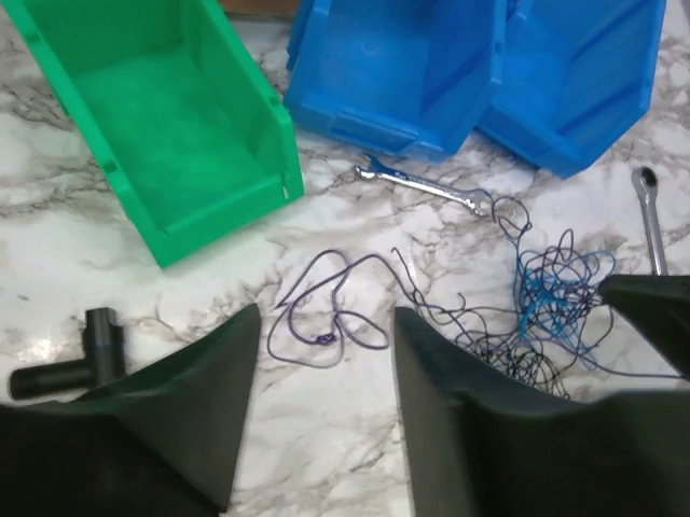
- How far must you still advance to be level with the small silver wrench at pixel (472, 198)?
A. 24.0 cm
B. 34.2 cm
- A
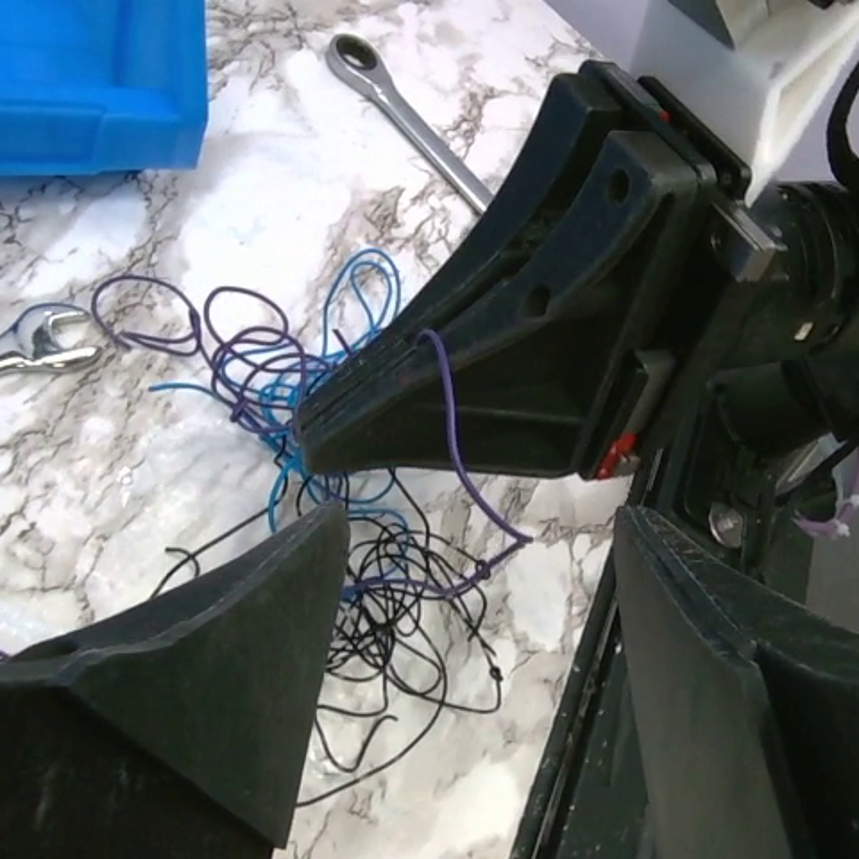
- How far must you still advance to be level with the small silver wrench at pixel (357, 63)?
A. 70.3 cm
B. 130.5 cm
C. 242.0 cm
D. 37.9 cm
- D
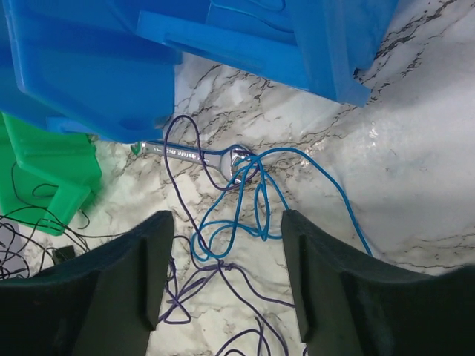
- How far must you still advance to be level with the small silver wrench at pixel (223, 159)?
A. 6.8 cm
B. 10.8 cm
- A
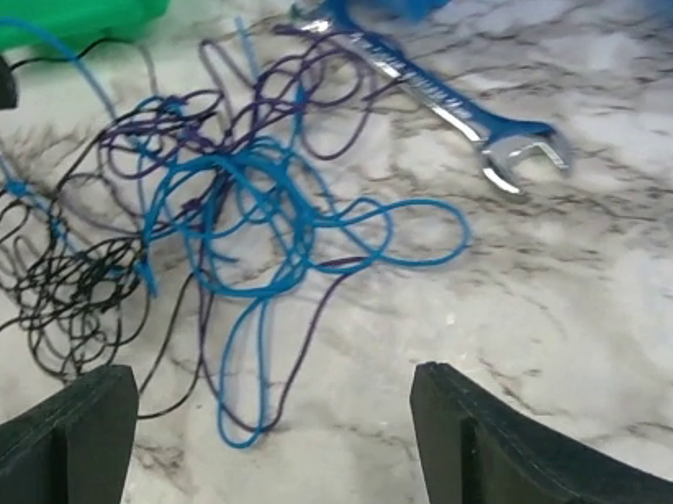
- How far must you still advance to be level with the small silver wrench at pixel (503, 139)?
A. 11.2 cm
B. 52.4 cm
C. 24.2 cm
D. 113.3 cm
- A
